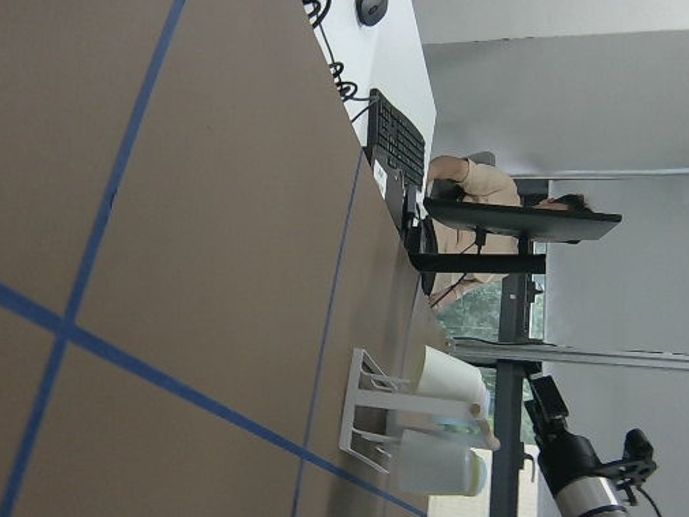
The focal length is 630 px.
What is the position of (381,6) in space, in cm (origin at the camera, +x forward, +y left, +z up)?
(115.0, -6.6, 45.4)

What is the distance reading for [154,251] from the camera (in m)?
0.426

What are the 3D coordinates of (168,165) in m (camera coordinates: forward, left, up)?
(0.436, 0.120, 0.063)

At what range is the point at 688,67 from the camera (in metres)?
2.280

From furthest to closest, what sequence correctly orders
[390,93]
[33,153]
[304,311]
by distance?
[390,93] → [304,311] → [33,153]

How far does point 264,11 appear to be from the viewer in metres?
0.562

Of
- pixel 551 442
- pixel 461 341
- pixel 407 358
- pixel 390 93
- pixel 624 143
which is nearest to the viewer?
pixel 551 442

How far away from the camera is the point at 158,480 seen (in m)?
0.436

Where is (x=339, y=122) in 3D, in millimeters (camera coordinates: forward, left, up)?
(758, 6, 162)

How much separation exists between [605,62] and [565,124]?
0.395 metres

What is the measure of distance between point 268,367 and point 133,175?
10.12 inches

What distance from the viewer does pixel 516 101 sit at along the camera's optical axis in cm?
260.3

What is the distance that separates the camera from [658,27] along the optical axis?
7.052 feet

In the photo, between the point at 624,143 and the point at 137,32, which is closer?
the point at 137,32

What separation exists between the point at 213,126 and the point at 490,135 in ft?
8.229

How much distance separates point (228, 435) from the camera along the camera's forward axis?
1.735 feet

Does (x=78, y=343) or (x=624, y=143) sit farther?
(x=624, y=143)

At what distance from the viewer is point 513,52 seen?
7.745ft

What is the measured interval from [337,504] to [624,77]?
214.0cm

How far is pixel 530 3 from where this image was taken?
2328 mm

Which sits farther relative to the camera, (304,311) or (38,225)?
(304,311)

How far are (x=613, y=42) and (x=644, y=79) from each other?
243 mm

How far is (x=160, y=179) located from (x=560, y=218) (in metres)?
0.754
